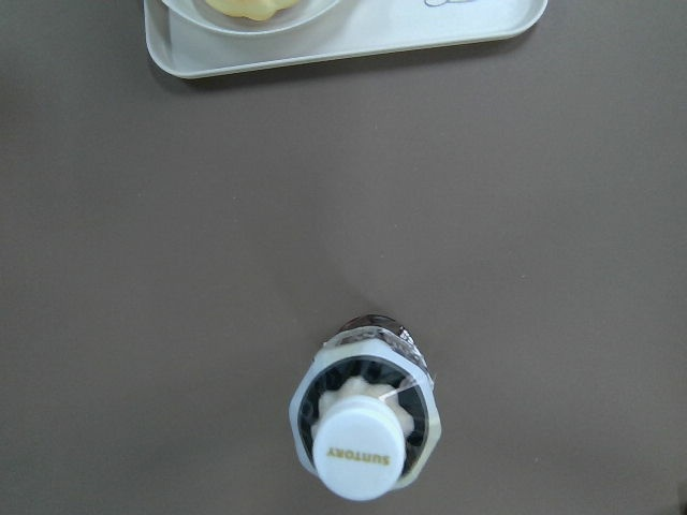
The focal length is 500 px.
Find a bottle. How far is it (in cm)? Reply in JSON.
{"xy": [366, 424], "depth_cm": 16.4}
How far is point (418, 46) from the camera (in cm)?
37.6
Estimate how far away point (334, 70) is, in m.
0.386
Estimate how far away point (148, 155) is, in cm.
39.6
